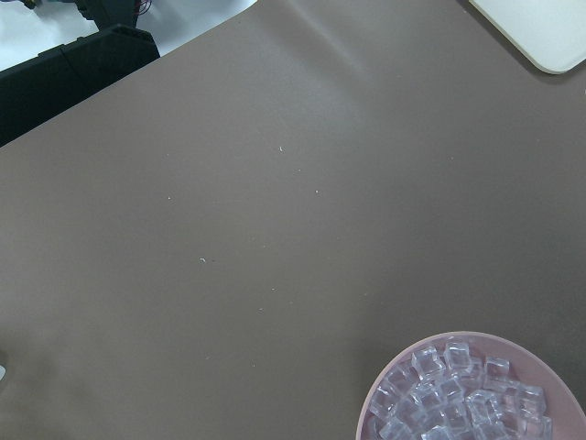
What distance is the spot at pixel (x=328, y=33) from the camera at?
Answer:
58.6 cm
Estimate depth: the spot at pixel (x=25, y=135).
Answer:
52.0 cm
From the camera, how far is the spot at pixel (x=549, y=364)?
Answer:
45.5 cm
Depth of the spot at pixel (x=198, y=158) from the viewer?
Answer:
51.8 cm
How far do you reckon the spot at pixel (x=328, y=33) is from the spot at pixel (x=397, y=141)?
Answer:
18.6 cm
Length of the straight line joining the spot at pixel (x=198, y=158) and the spot at pixel (x=257, y=163)?
Answer:
7.3 cm
